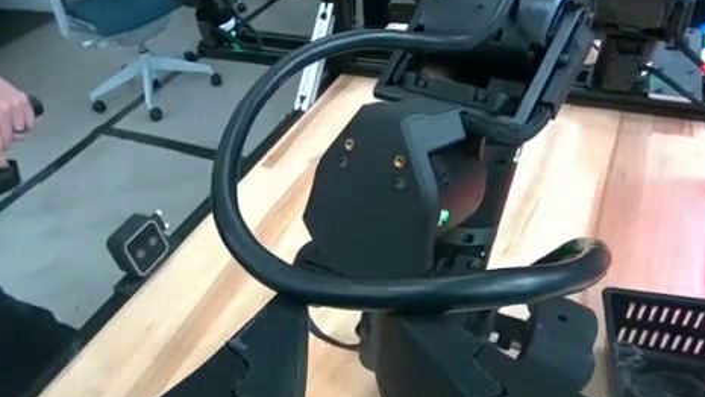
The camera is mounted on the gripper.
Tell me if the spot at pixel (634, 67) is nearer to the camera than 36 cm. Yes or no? No
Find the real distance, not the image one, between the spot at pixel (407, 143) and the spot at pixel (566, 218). Close to 360 mm.
